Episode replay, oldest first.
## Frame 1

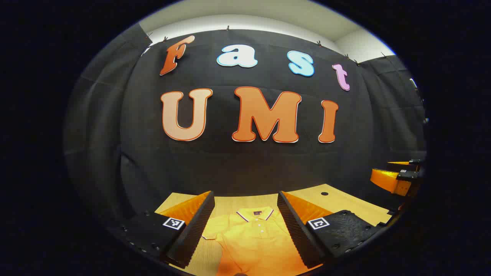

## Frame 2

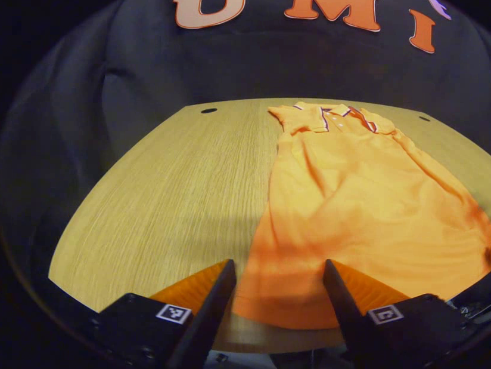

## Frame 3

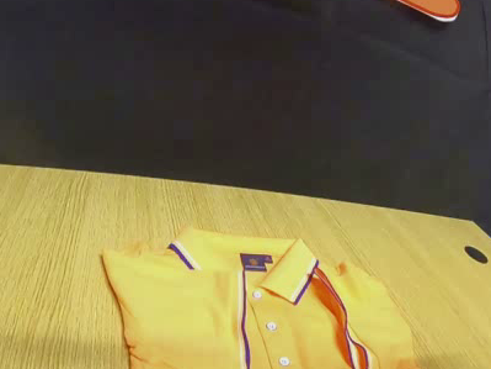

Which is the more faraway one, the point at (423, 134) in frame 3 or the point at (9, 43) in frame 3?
The point at (423, 134) in frame 3.
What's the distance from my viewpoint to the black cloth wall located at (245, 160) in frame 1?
Approximately 640 mm.
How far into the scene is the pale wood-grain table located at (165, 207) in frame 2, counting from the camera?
239 mm, roughly.
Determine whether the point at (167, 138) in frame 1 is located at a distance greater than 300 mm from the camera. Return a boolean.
true
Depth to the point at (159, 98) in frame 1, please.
That's 553 mm.
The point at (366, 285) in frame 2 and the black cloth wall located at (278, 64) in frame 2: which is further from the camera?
That's the black cloth wall located at (278, 64) in frame 2.
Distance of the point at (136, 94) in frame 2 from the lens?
It's roughly 578 mm from the lens.
